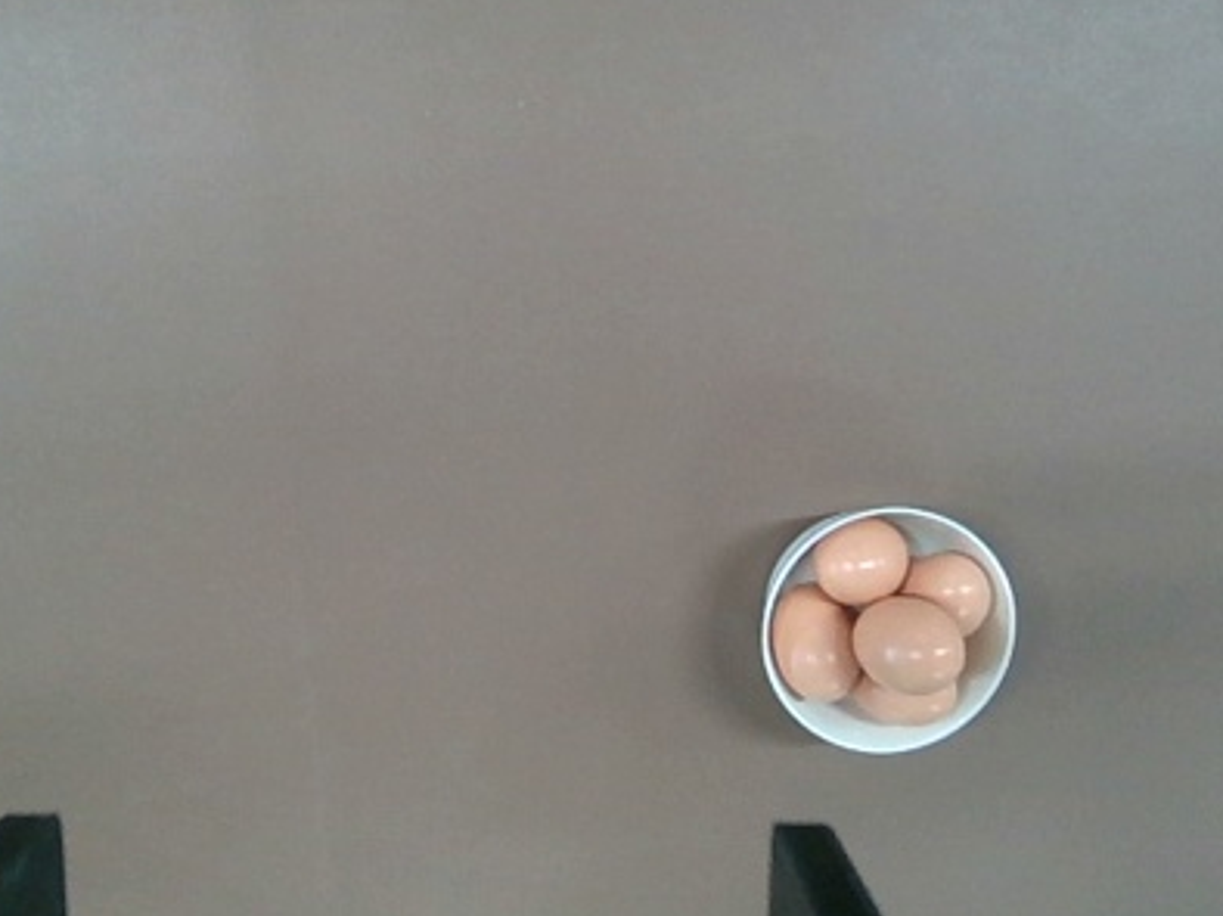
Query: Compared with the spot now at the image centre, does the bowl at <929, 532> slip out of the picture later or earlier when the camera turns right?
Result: later
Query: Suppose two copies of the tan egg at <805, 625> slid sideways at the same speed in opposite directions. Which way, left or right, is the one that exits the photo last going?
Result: left
